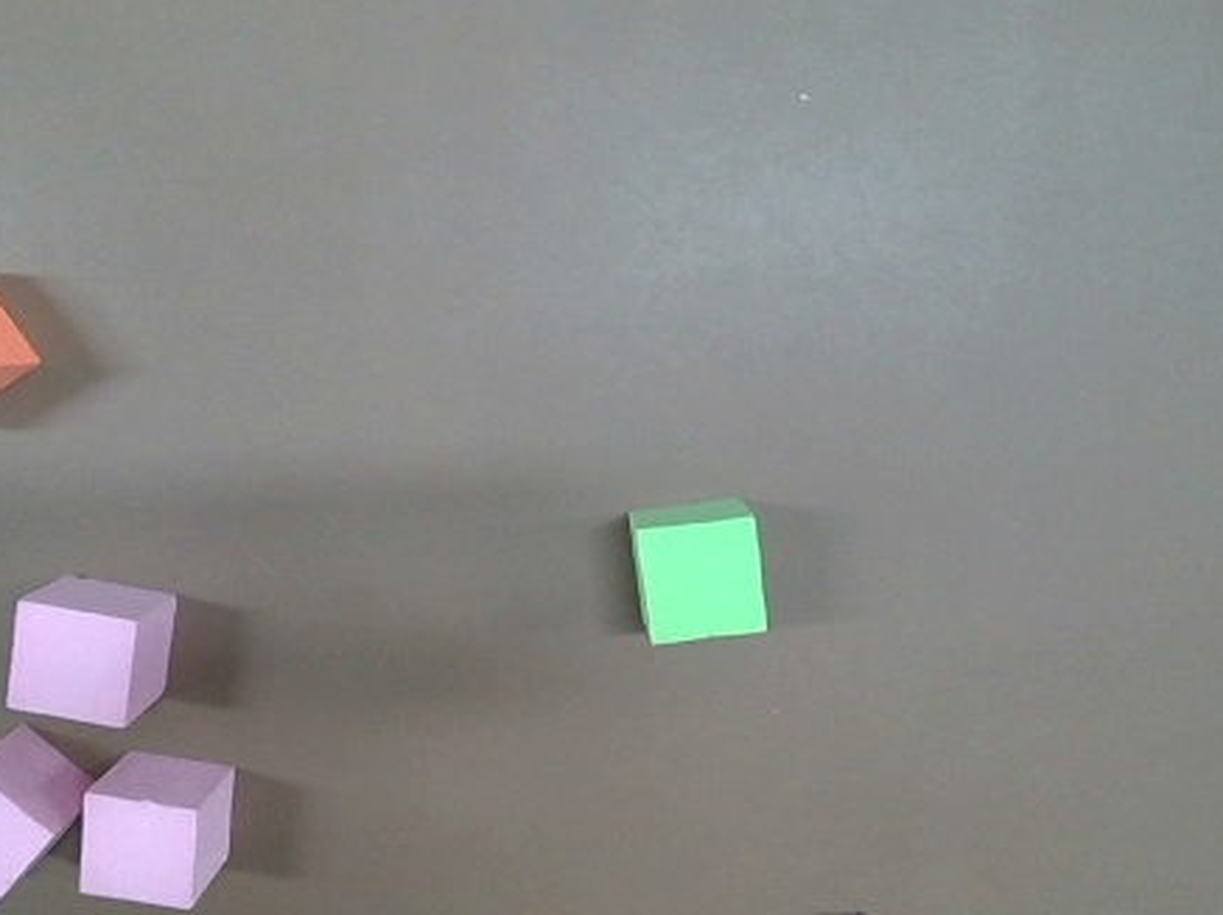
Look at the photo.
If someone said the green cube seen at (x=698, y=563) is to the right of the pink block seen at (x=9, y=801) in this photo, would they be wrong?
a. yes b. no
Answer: b
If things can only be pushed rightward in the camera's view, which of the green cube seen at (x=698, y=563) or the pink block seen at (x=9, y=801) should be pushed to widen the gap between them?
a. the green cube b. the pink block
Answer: a
